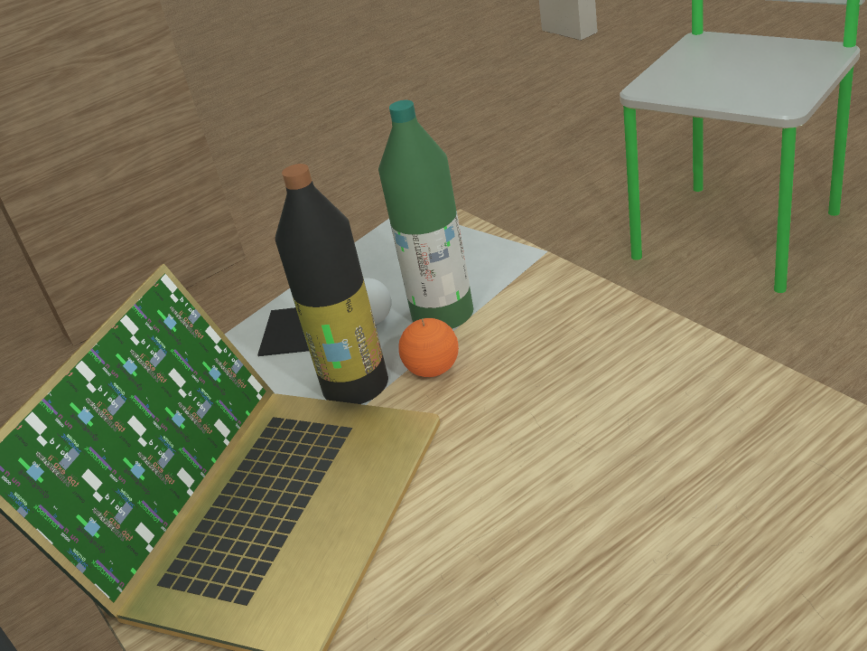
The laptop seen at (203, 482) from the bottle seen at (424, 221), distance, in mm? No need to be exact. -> Approximately 414 mm
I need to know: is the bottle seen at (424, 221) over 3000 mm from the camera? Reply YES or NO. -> NO
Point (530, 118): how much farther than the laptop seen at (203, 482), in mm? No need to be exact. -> Approximately 2187 mm
